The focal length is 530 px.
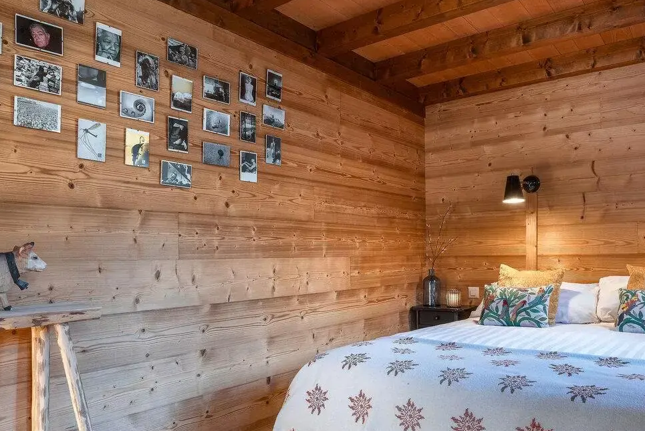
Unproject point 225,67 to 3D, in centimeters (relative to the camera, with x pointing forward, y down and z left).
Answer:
(296, -79, 52)

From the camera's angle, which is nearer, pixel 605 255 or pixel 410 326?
pixel 605 255

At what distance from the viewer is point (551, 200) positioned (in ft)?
13.2

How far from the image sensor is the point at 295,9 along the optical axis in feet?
10.8

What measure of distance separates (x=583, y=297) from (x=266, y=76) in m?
2.46

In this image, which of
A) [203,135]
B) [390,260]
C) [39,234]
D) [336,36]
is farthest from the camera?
[390,260]

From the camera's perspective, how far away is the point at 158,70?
2638mm

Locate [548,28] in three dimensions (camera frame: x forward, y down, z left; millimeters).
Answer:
(3324, -1182, -1437)

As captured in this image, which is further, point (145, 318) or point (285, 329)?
point (285, 329)

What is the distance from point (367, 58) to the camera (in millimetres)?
4024

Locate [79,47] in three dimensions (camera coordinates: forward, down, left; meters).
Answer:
(2.36, -0.70, 1.01)

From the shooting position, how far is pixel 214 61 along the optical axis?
290cm

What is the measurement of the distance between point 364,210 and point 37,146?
2.28 meters

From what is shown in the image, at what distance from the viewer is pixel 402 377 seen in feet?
6.60

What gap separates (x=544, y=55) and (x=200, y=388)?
3270 mm

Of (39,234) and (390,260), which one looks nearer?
(39,234)

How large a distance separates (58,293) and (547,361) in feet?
6.61

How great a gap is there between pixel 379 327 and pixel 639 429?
2605mm

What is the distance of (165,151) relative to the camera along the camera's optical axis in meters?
2.63

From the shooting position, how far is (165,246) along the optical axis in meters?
2.59

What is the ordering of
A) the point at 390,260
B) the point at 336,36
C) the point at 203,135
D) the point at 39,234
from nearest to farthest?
the point at 39,234 → the point at 203,135 → the point at 336,36 → the point at 390,260

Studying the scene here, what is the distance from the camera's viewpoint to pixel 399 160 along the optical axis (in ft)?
14.4

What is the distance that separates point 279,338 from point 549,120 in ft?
8.79
